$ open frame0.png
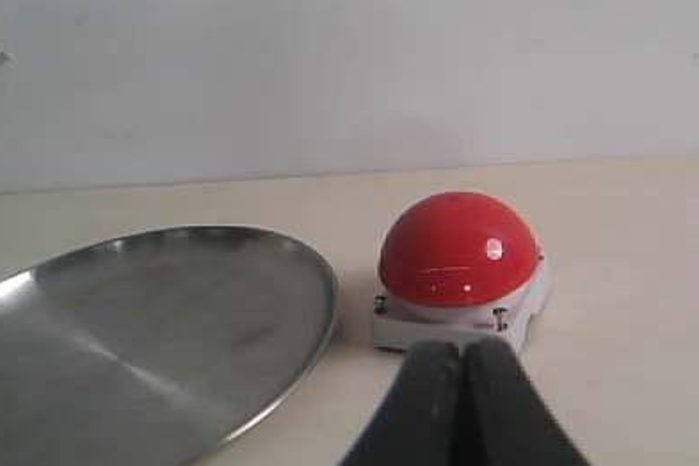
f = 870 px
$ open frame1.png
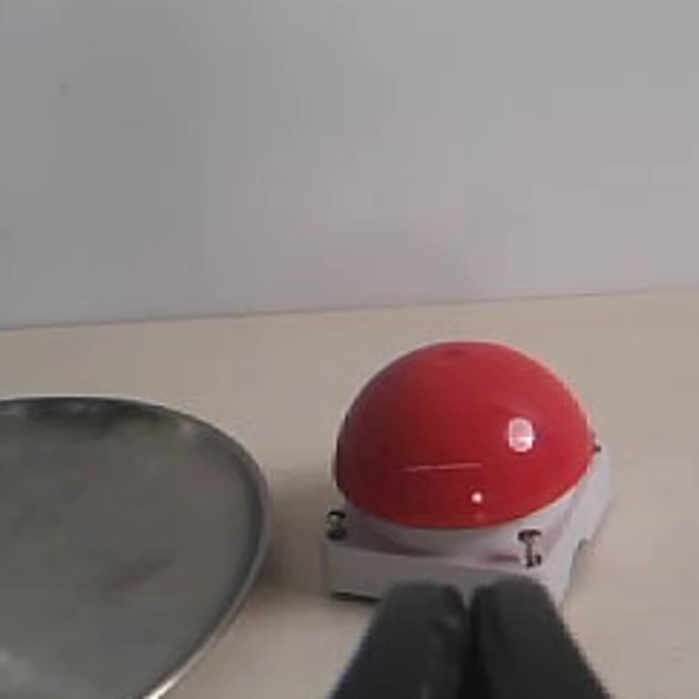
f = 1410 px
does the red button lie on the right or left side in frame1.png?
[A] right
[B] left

[A] right

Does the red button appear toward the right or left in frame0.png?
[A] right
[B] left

[A] right

